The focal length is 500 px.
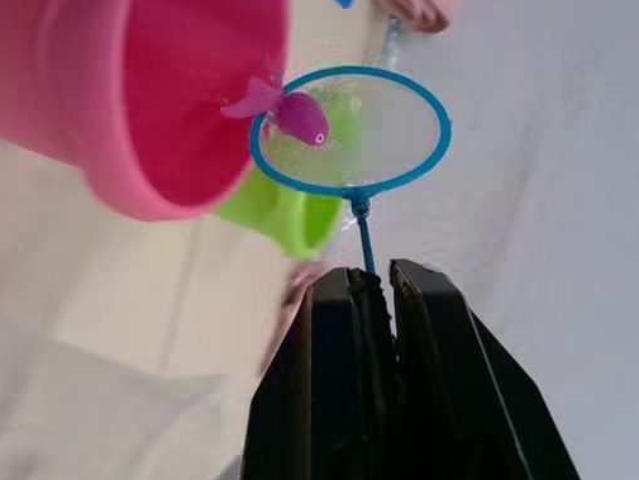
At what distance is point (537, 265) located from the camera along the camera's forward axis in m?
0.673

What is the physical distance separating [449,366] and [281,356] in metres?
0.023

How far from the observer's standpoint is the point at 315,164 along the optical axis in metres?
0.176

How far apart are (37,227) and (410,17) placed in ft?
1.708

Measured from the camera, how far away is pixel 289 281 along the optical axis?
0.575 meters

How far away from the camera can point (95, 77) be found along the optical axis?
128 mm

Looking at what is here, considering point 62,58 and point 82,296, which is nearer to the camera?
point 62,58

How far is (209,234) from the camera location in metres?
0.380

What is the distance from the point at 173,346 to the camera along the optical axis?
1.201 feet

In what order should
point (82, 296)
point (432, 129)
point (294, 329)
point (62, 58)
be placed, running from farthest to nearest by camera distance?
point (82, 296) > point (432, 129) > point (62, 58) > point (294, 329)

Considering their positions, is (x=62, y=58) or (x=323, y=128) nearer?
(x=62, y=58)

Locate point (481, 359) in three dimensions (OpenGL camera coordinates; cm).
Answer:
(2.1, -1.6, -6.4)

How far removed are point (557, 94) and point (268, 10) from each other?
59.8 cm

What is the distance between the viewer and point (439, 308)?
0.231 ft

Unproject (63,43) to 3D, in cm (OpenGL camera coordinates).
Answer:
(-6.4, 4.9, -12.8)

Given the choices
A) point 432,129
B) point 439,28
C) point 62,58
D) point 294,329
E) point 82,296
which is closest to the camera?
point 294,329

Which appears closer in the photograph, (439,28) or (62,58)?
(62,58)

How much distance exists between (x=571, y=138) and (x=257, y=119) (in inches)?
24.06

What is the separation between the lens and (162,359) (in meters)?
0.354

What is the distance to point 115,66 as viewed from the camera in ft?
0.417

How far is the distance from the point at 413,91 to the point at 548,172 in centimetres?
55.1

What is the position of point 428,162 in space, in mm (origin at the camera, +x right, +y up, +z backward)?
(39, 27, -175)

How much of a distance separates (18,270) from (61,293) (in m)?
0.028
